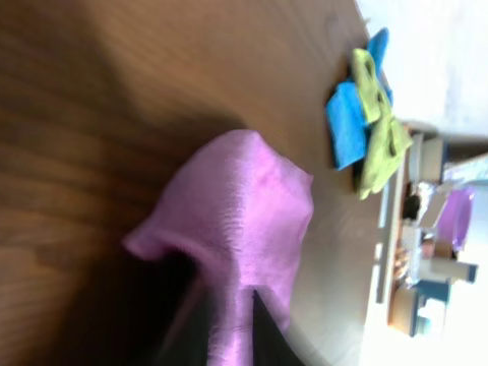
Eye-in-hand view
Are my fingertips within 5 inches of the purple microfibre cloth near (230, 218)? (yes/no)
Yes
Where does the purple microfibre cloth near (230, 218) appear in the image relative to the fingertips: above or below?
Above
